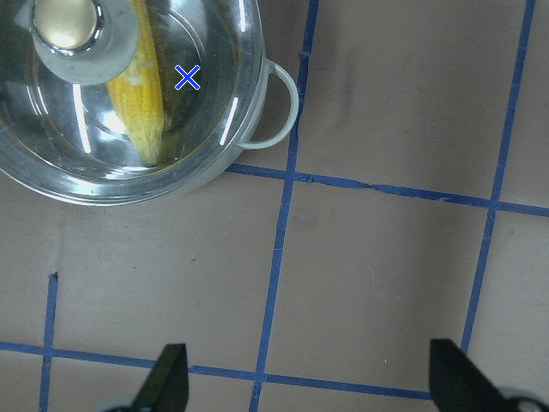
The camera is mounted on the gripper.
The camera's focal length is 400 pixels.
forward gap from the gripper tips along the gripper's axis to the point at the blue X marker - 9.9 inches
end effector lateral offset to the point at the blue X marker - left by 3.9 inches
